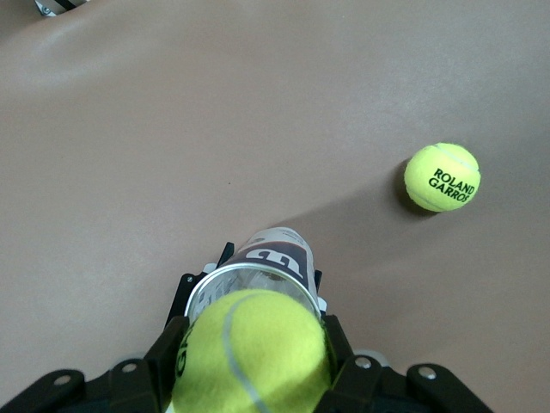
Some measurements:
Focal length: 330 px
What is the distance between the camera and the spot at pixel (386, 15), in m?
It's 0.359 m away.

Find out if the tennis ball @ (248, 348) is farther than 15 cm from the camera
no

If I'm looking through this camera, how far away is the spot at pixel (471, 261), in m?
Maybe 0.366 m.

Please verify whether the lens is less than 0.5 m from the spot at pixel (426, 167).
yes

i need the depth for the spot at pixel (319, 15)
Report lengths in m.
0.364 m, roughly.

